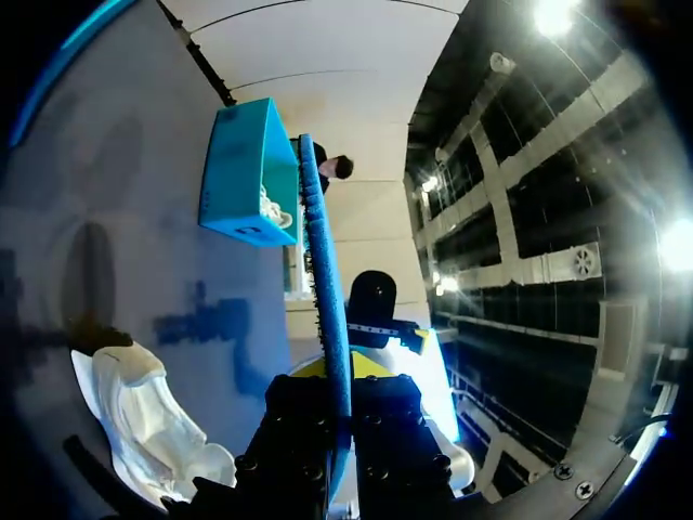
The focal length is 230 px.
Point (518,234) sits 3.4 metres from the camera.
Point (339,202) sits 2.7 metres from the camera.
Point (389,215) sits 2.7 metres from the camera.
Point (446,421) sits 1.3 metres from the camera.
Point (423,324) sits 2.2 metres from the camera.
Point (400,222) sits 2.7 metres from the camera.
The camera is separated from point (470,140) by 4.2 metres.
